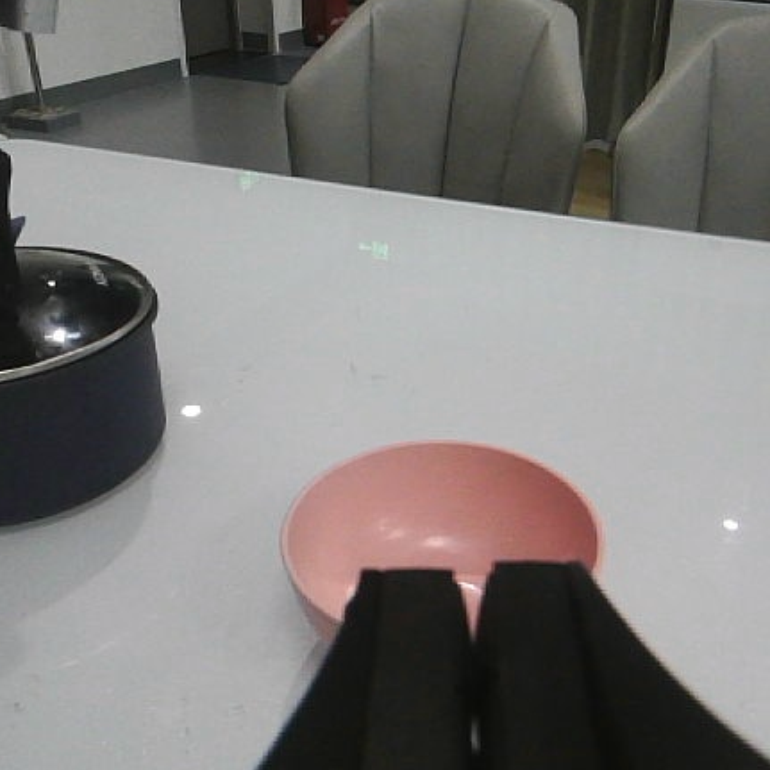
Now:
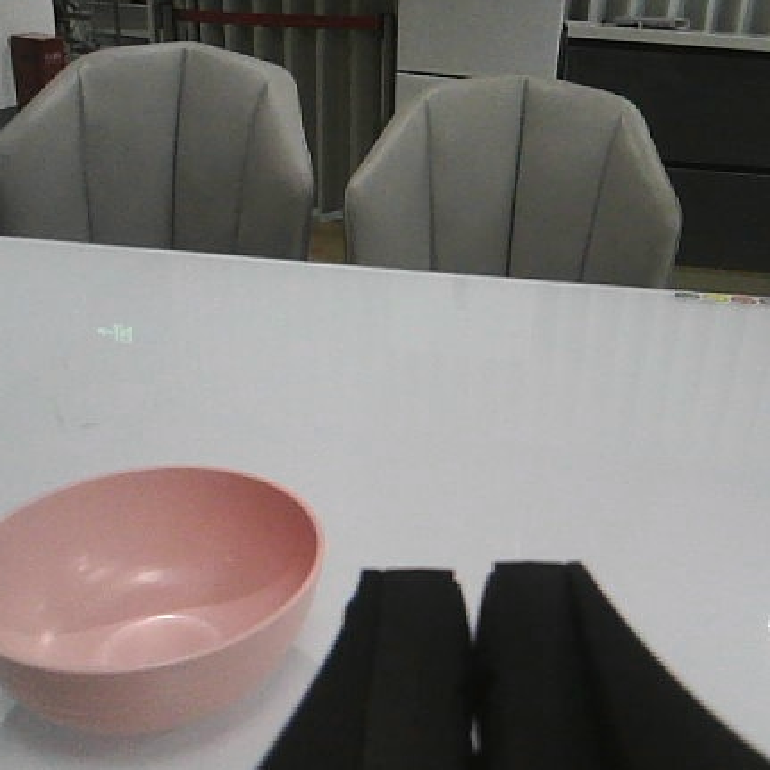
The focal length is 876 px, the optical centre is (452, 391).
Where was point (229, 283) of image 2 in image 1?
[501, 237]
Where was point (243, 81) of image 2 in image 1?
[525, 20]
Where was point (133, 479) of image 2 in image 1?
[426, 451]
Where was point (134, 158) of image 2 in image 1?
[415, 97]
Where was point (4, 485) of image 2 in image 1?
[308, 429]
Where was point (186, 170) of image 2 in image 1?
[461, 110]
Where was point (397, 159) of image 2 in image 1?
[676, 105]
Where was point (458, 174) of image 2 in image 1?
[740, 121]
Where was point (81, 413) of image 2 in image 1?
[370, 365]
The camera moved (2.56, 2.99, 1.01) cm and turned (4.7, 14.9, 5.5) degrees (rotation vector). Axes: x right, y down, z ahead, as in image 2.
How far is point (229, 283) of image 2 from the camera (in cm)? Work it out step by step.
In image 1: (501, 237)
Lens distortion: small
With the camera's turn undone = (501, 237) rotated by (-4.7, -14.9, -5.5) degrees = (260, 315)
Disparity in y = 315 - 283 = 32 px
Pixels from centre = 315 - 391 = -76 px
Depth = (focal length * move down - pixels from centre * move ahead) / disparity = (876 * 2.99 - (-76) * 1.01) / 32 = (2619.24 - (-76.76)) / 32 = 2696 / 32 = 84.2 cm
